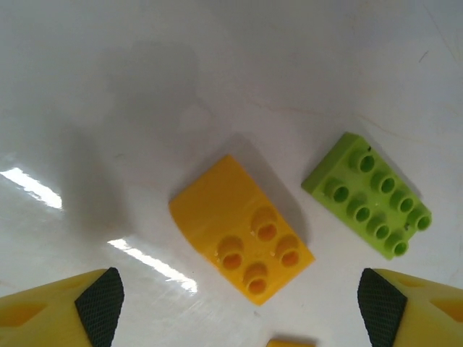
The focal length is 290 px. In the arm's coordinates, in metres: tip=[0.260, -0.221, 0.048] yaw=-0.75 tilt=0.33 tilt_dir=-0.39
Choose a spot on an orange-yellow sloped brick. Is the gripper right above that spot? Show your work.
Orange-yellow sloped brick: pixel (242, 231)
Spot straight below the gripper: (229, 263)
Offset right in the image ≈ 0.007 m
Offset up in the image ≈ 0.009 m
Image right, in the arm's axes = (cos(yaw), sin(yaw)) = (cos(-0.75), sin(-0.75)) = (0.732, -0.682)
Image up, in the arm's axes = (-sin(yaw), cos(yaw)) = (0.682, 0.732)
Move = offset right × image right + offset up × image up = 0.007 × (0.732, -0.682) + 0.009 × (0.682, 0.732) = (0.011, 0.002) m
Goal = tip + move = (0.260, -0.221) + (0.011, 0.002) = (0.271, -0.219) m
Distance to move = √(0.011² + 0.002²) = 0.011 m
Lined up (within 0.02 m)? 0.011 < 0.02, so yes
